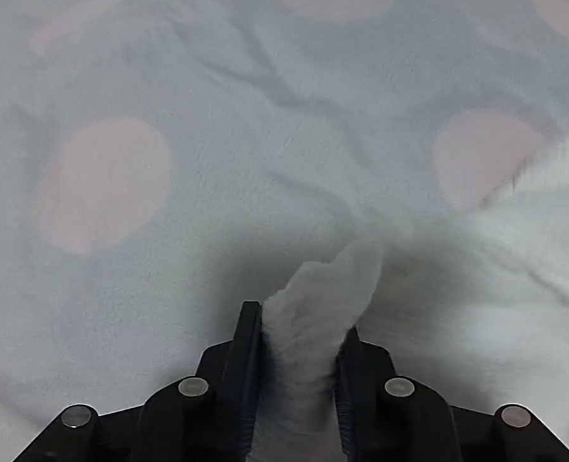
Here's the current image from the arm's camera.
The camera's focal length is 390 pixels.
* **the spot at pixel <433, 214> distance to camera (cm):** 14.1
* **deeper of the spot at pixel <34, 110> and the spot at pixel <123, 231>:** spot at pixel <34, 110>
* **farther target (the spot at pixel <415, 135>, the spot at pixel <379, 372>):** spot at pixel <415, 135>
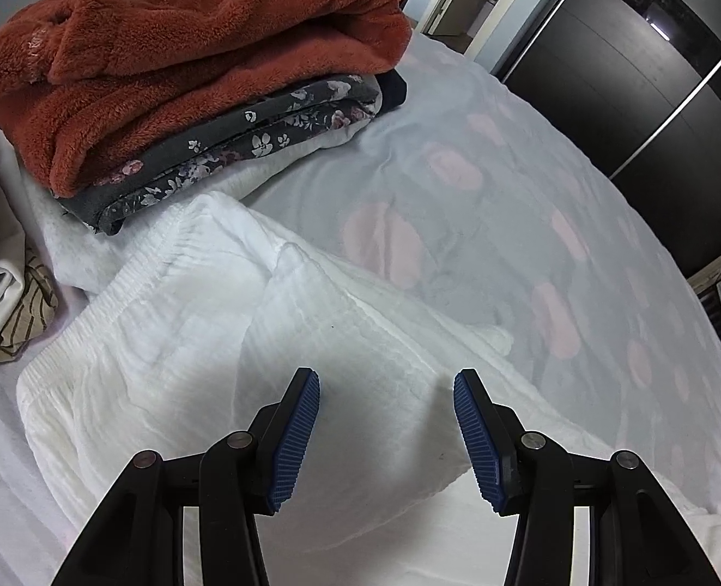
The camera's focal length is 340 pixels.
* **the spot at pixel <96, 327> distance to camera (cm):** 12.6
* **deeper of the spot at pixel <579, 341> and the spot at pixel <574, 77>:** spot at pixel <574, 77>
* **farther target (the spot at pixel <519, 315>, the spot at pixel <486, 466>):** spot at pixel <519, 315>
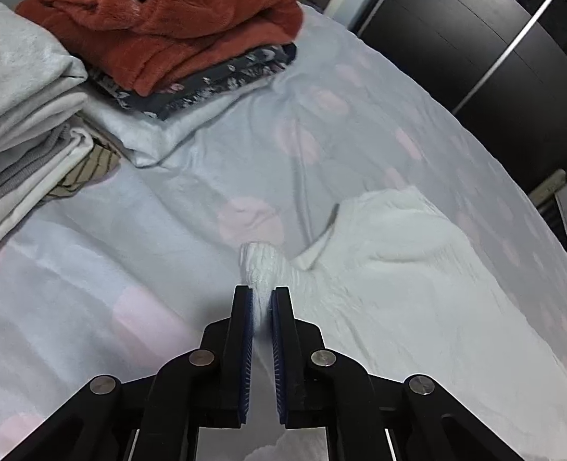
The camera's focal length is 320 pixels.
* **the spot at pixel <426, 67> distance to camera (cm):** 140.0
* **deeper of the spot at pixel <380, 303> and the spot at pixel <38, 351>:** spot at pixel <380, 303>
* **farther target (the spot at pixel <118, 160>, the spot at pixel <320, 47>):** spot at pixel <320, 47>
